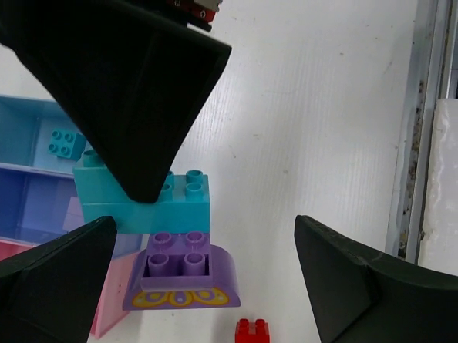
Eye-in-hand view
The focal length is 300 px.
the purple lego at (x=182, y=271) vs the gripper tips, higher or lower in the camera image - lower
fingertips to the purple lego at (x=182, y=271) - 26 mm
